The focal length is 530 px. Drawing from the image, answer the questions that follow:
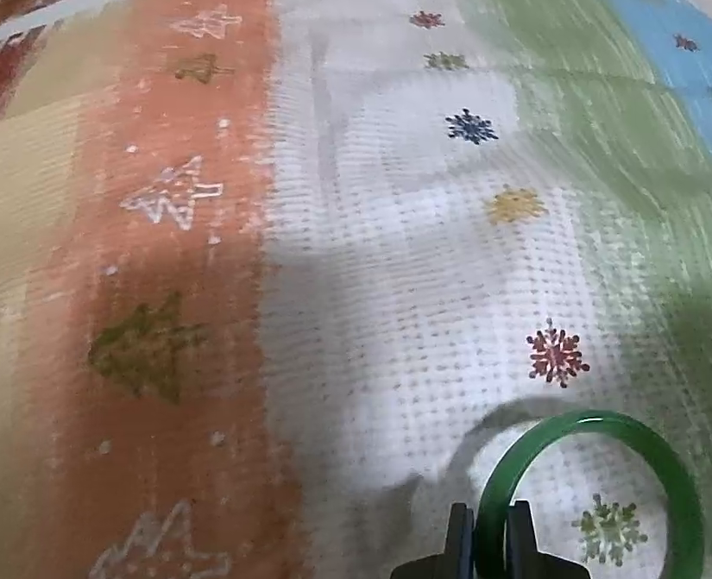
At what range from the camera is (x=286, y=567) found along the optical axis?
0.415 feet

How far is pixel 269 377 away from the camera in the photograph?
0.158m

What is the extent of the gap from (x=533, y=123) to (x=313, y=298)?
0.446ft

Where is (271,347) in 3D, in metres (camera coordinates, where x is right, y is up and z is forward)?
(-0.027, -0.017, 0.164)

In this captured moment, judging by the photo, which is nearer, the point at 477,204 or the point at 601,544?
the point at 601,544

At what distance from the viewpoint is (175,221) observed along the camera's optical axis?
19.5cm

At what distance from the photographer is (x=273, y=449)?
0.477 ft

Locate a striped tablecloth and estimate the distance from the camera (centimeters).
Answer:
(177,210), 19.8 centimeters

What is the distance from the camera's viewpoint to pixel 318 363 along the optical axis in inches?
6.30

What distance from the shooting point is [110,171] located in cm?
21.5

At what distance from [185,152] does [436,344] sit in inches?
5.43

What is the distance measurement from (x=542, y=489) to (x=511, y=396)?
0.030m

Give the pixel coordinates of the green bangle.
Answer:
(682, 512)

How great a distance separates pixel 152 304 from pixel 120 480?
0.196 feet

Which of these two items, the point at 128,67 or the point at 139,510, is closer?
the point at 139,510

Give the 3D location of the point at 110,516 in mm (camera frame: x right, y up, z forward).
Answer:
(-76, -60, 135)

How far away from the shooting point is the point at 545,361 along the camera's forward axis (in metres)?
0.159

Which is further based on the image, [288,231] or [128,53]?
[128,53]

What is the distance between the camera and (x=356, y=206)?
197mm
